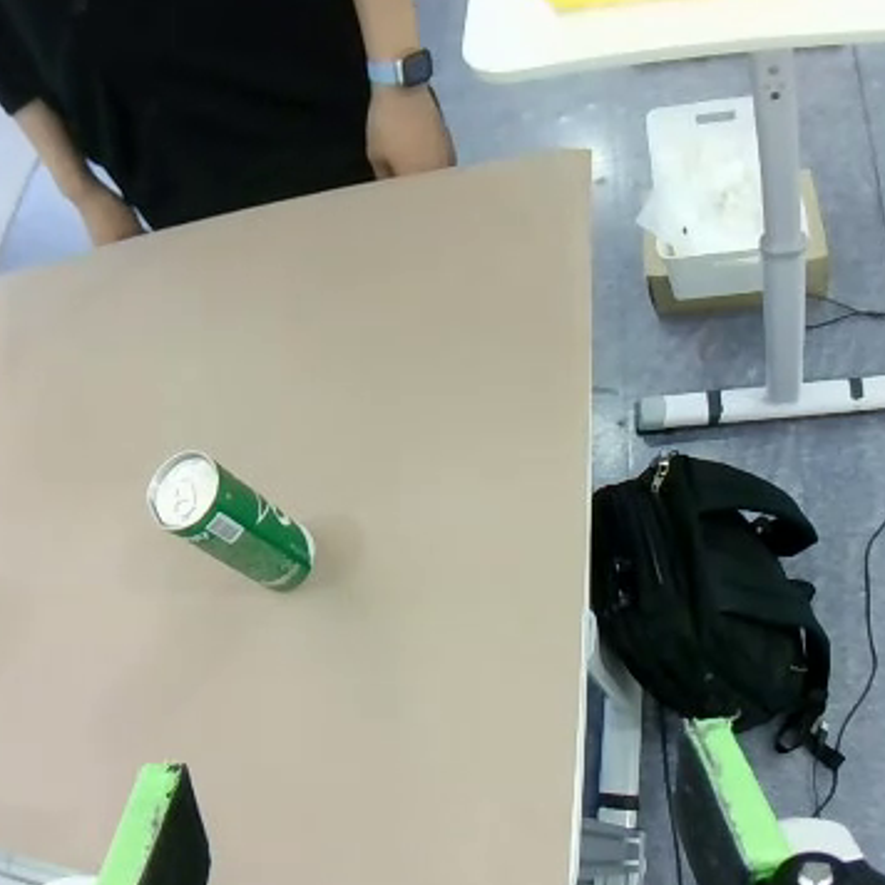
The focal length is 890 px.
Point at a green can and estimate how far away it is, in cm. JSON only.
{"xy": [200, 500], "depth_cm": 53.0}
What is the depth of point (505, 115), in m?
2.03
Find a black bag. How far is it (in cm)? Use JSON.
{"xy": [714, 630], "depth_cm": 106.0}
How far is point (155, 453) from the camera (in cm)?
73.6
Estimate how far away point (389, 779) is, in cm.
55.7
